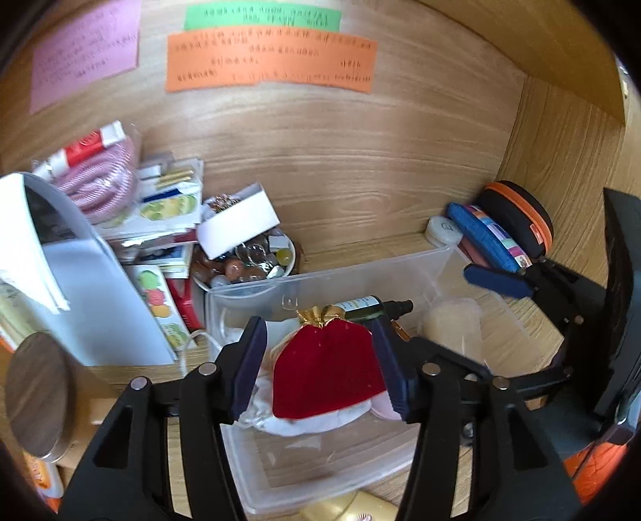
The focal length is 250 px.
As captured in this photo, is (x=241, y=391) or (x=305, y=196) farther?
(x=305, y=196)

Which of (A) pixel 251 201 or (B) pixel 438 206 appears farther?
(B) pixel 438 206

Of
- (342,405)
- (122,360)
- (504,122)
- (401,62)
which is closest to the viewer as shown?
(342,405)

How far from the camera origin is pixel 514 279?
137 millimetres

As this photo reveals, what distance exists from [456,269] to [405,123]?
0.615 feet

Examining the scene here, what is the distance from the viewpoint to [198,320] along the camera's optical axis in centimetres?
20.5

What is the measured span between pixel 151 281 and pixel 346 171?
239mm

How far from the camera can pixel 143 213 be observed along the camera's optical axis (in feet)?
0.453

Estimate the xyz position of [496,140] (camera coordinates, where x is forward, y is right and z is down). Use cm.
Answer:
(31.8, 31.4, -21.2)

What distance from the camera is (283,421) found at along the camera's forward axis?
130 millimetres

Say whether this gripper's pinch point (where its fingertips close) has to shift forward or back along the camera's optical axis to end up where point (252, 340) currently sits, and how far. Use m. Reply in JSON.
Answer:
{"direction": "back", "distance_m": 0.034}

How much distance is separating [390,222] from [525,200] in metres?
0.237

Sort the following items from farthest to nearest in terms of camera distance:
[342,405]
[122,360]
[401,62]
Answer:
[401,62] > [122,360] > [342,405]

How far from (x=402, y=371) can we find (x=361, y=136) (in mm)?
259

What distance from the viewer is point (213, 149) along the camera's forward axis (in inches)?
8.37

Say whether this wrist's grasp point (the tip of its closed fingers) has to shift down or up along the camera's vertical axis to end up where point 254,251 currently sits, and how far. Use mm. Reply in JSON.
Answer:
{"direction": "up", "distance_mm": 42}

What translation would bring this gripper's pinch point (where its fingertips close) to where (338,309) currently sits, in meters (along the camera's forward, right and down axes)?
(0.068, 0.015, 0.006)

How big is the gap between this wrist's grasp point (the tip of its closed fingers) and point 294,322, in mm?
63

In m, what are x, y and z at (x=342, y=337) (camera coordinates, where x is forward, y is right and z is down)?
(0.163, 0.015, 0.053)

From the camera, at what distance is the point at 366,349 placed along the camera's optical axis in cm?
15.3

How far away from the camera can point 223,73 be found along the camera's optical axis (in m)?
0.164

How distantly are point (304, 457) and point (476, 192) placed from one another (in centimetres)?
48.5

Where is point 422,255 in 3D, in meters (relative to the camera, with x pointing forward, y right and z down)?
(0.236, 0.103, -0.005)

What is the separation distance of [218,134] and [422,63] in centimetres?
24.8

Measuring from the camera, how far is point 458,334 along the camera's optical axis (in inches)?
7.26

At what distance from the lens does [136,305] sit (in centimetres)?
14.6

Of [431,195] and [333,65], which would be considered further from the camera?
[431,195]
